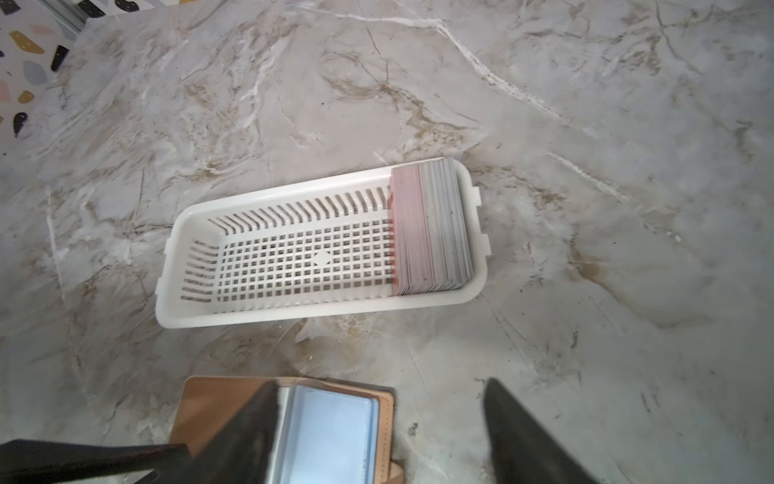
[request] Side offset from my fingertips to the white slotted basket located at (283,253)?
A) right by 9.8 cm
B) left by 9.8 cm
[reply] B) left by 9.8 cm
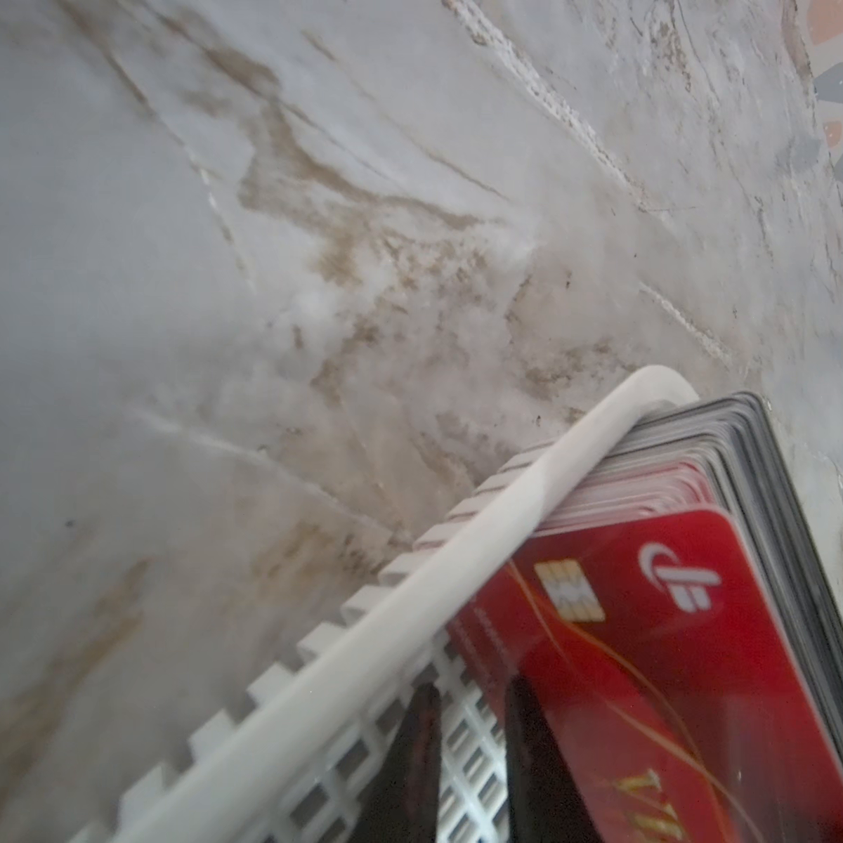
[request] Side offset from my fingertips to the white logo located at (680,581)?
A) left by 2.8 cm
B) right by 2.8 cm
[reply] B) right by 2.8 cm
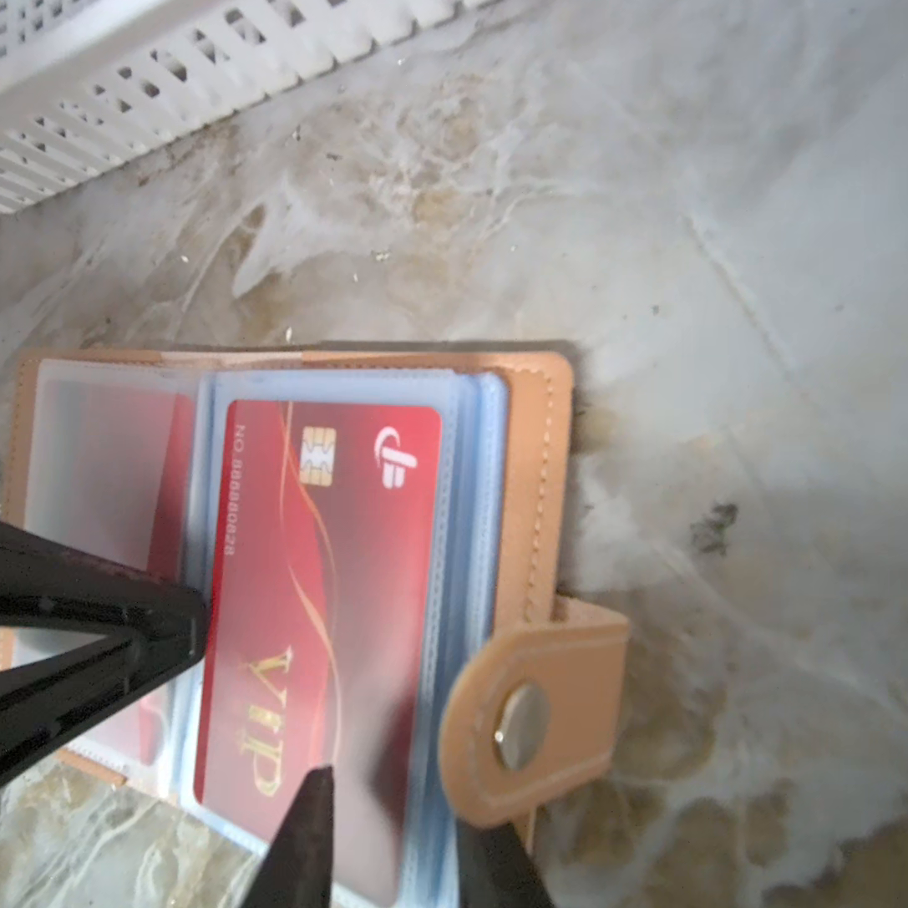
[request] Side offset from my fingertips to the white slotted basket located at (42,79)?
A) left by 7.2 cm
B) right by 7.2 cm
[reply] A) left by 7.2 cm
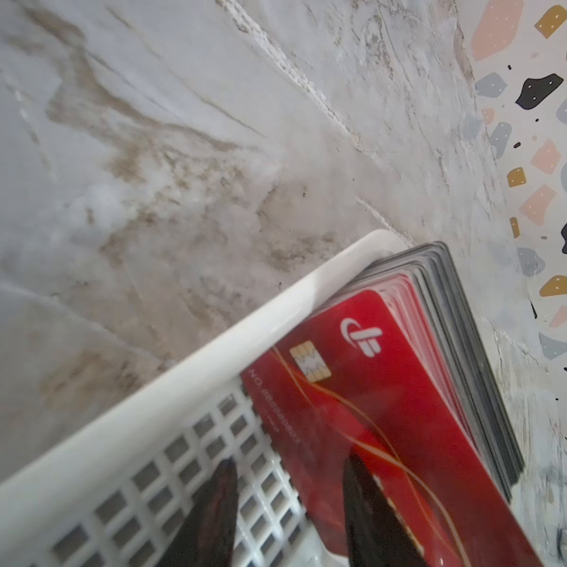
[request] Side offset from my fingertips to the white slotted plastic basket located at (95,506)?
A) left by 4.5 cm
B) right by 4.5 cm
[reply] A) left by 4.5 cm
